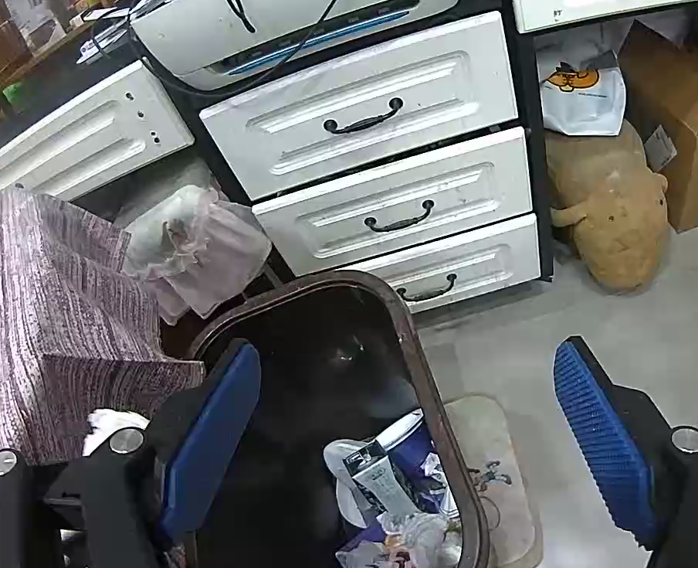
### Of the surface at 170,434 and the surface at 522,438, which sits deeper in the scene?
surface at 522,438

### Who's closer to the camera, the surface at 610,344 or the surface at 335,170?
surface at 335,170

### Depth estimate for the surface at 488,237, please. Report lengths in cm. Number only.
77.7

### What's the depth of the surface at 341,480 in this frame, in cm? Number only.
53.3

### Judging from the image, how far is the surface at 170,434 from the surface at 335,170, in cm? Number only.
63.5

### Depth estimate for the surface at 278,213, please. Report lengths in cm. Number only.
73.2

